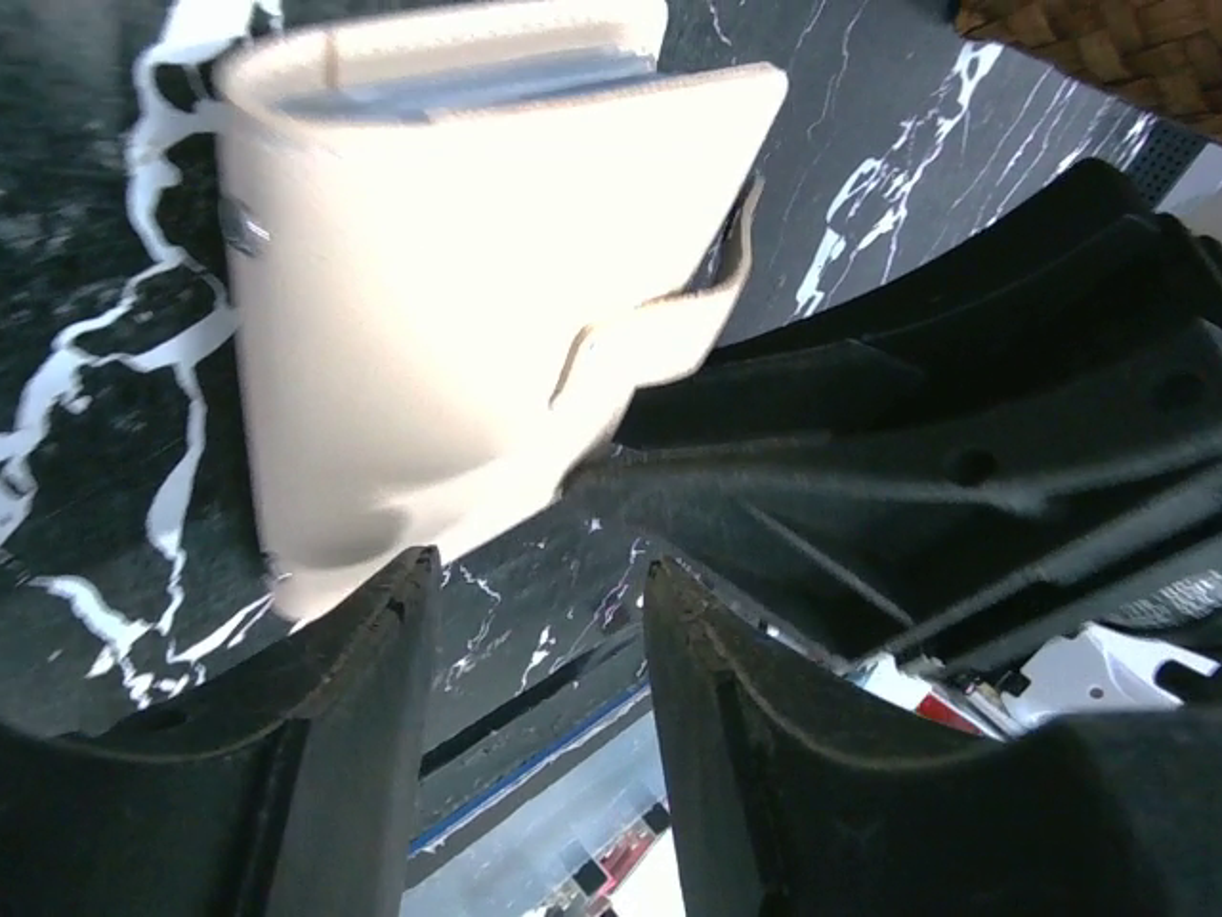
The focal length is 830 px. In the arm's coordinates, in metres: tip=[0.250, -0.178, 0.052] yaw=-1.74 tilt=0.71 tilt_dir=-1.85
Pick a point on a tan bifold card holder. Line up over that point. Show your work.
Tan bifold card holder: at (484, 176)
Where the gripper would land: (468, 492)
Error right in the picture: about 0.006 m
Error up in the picture: about 0.069 m
Picture right, in the arm's axes = (cos(yaw), sin(yaw)) = (cos(-1.74), sin(-1.74)) = (-0.168, -0.986)
Picture up, in the arm's axes = (-sin(yaw), cos(yaw)) = (0.986, -0.168)
Move = error right * picture right + error up * picture up = 0.006 * (-0.168, -0.986) + 0.069 * (0.986, -0.168) = (0.067, -0.018) m
New position = tip + move = (0.250, -0.178) + (0.067, -0.018) = (0.317, -0.196) m
Distance to move = sqrt(0.067^2 + (-0.018)^2) = 0.069 m
Lined up to begin with (within 0.02 m)? 0.069 >= 0.02, so no
